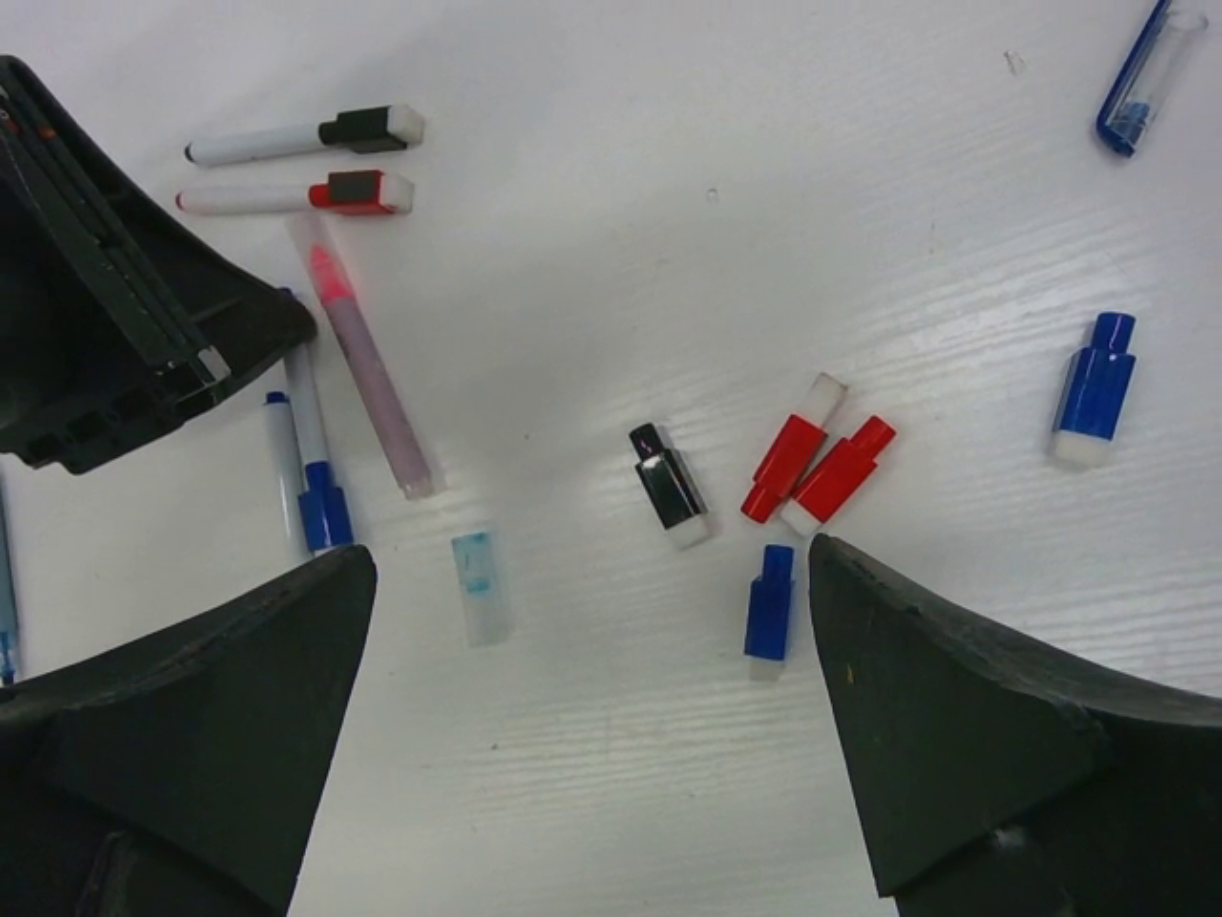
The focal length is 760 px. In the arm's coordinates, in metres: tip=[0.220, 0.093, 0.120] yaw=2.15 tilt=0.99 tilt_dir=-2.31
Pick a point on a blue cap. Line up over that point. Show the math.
Blue cap: at (774, 587)
Where the gripper would land: (710, 543)
Gap right in the picture ≈ 0.021 m
Gap up in the picture ≈ -0.013 m
Picture right, in the arm's axes = (cos(yaw), sin(yaw)) = (cos(2.15), sin(2.15)) = (-0.547, 0.837)
Picture up, in the arm's axes = (-sin(yaw), cos(yaw)) = (-0.837, -0.547)
Move = gap right · picture right + gap up · picture up = 0.021 · (-0.547, 0.837) + (-0.013) · (-0.837, -0.547) = (-0.001, 0.025) m
Goal = tip + move = (0.220, 0.093) + (-0.001, 0.025) = (0.219, 0.118) m
Length of the move = √((-0.001)² + 0.025²) = 0.025 m
Lined up to begin with (within 0.02 m)? 0.025 ≥ 0.02, so no
